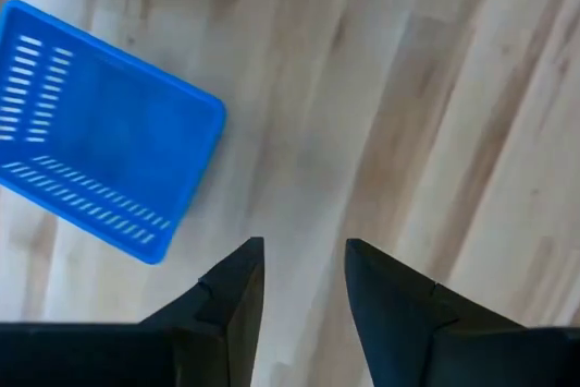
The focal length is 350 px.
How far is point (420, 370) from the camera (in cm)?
6.3
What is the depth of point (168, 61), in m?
0.26
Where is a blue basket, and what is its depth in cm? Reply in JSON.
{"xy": [94, 135], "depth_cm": 27.8}
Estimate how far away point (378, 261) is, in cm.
8.8
